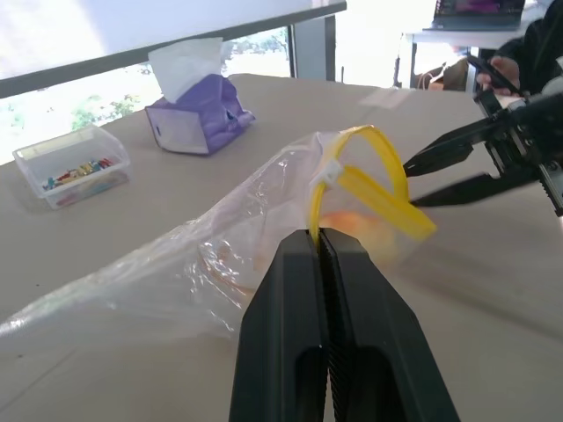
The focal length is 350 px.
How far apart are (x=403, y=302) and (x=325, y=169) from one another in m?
0.047

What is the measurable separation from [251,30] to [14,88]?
572 mm

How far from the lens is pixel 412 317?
2.56 inches

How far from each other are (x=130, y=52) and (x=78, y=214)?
21.06 inches

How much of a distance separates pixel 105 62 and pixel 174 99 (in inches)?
16.44

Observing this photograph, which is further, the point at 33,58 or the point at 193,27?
the point at 193,27

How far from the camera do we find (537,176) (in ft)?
0.688

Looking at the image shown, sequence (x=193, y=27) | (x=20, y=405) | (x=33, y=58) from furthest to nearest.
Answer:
(x=193, y=27)
(x=33, y=58)
(x=20, y=405)

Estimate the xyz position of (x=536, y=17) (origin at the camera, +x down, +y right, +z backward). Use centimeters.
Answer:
(-67.1, 86.3, -115.8)

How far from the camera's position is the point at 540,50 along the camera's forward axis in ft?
3.021

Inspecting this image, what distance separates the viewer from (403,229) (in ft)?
0.482

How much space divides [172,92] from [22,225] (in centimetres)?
21.9

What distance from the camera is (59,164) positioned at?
1.367 ft

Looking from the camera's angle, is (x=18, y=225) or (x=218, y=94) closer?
(x=18, y=225)

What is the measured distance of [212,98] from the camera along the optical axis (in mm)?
428

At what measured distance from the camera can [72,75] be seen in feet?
2.254

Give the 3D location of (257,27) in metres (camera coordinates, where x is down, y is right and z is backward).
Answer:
(-0.513, -0.064, -0.942)

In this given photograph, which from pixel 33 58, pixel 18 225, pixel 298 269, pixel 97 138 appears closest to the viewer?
pixel 298 269

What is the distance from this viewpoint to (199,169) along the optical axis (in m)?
0.416

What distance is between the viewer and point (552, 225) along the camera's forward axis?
0.265m

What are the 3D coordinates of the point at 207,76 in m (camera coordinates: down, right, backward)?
(-0.182, -0.097, -0.457)

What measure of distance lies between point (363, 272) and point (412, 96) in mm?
554

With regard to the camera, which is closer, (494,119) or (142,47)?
(494,119)
